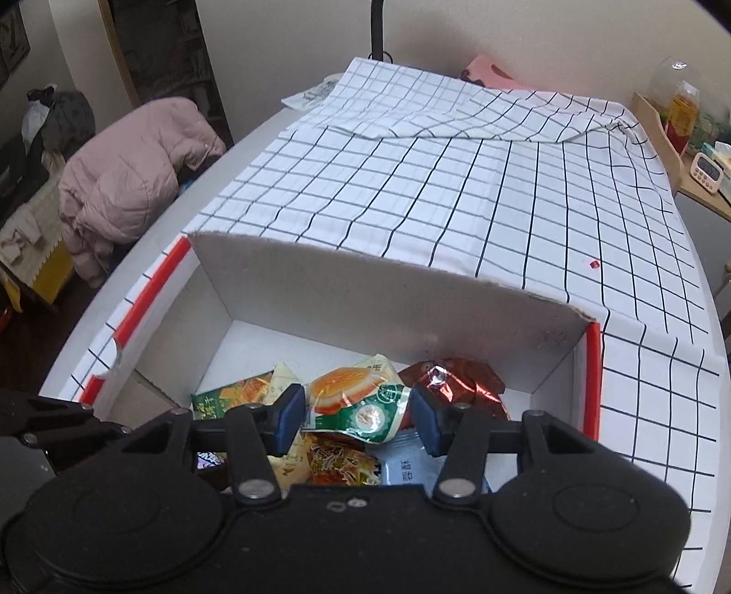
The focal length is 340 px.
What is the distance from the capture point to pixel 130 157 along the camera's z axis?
0.714 m

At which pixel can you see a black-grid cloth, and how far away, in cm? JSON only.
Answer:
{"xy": [457, 192], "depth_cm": 40.9}

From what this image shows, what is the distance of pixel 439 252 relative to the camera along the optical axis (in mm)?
337

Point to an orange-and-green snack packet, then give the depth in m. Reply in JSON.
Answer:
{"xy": [355, 405], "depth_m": 0.133}

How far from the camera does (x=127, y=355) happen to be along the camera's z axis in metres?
0.181

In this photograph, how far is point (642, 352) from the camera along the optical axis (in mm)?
256

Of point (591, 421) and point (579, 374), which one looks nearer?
point (591, 421)

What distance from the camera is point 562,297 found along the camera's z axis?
294 millimetres

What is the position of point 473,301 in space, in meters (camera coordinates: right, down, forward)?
(0.063, 0.002, 0.191)

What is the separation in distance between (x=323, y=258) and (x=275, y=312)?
89mm

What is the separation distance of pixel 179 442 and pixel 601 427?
0.980 feet

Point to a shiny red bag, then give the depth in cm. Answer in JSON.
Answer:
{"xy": [457, 380], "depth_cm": 19.6}

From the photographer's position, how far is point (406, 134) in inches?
19.33

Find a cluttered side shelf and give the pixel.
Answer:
(686,123)

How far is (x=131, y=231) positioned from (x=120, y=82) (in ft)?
4.749

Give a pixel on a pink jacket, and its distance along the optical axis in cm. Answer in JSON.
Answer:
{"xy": [132, 178], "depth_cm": 69.6}

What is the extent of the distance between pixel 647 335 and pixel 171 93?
359.3 centimetres

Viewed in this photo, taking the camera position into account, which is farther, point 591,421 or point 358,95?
point 358,95

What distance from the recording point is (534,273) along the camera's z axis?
12.79 inches

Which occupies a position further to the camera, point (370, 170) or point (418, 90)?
point (418, 90)

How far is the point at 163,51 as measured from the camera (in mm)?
2198

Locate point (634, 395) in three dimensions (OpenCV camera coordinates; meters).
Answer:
(0.250, 0.087, 0.232)
